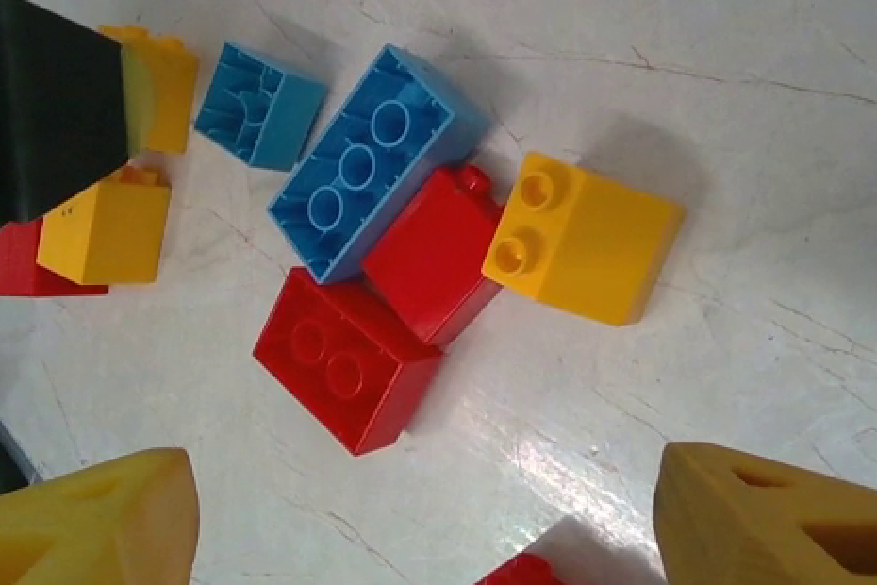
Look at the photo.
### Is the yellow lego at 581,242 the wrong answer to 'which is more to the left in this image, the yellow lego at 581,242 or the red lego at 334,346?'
yes

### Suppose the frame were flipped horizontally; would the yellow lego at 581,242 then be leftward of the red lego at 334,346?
yes

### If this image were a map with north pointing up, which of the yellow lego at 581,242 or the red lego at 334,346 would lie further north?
the yellow lego

